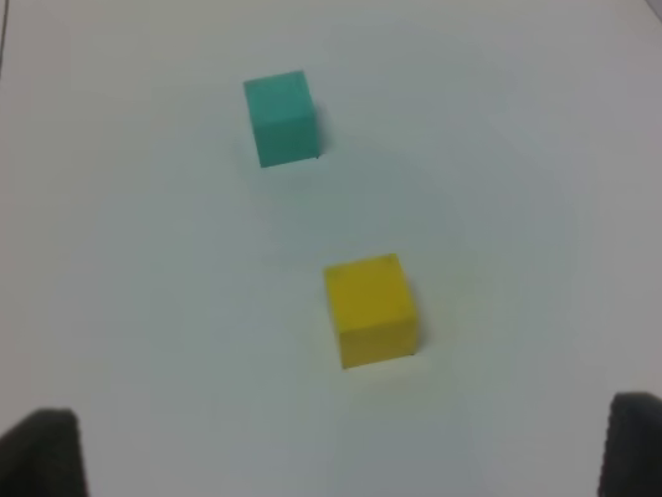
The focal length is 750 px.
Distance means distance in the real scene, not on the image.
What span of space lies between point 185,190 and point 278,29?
0.577 ft

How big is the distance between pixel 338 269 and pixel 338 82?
0.658 feet

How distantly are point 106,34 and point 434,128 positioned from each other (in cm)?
27.1

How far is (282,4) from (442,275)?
292mm

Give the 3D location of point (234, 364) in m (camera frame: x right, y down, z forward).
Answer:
(-0.051, 0.062, 0.400)

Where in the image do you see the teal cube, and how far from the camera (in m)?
(281, 118), 0.460 m

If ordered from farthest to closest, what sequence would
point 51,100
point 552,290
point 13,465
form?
point 51,100
point 552,290
point 13,465

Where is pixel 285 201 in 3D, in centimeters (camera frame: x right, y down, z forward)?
(-2.9, -2.9, 47.3)

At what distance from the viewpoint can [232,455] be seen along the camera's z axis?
36.8 centimetres

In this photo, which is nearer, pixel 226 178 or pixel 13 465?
pixel 13 465

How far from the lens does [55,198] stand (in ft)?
1.579

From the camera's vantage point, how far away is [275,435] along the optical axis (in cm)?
37.4

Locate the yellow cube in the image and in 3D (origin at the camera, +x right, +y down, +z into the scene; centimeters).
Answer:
(371, 310), at (2.0, 3.0, 37.2)

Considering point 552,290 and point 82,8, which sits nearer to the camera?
point 552,290

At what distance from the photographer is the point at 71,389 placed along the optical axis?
39.4 centimetres

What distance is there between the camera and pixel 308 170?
0.489m

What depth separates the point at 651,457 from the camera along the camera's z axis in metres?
0.108

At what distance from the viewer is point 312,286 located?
1.413 feet

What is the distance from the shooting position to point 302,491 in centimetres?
35.6
